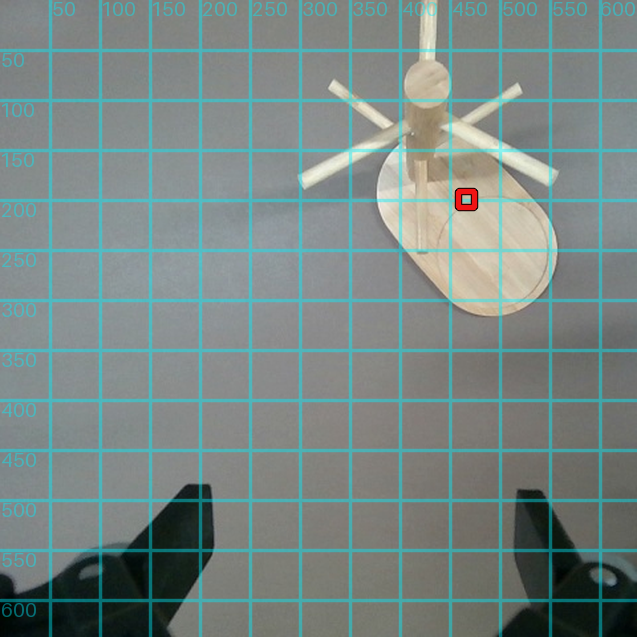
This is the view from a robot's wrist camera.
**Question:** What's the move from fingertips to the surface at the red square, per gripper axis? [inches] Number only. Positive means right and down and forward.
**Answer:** [+3, -6, +16]

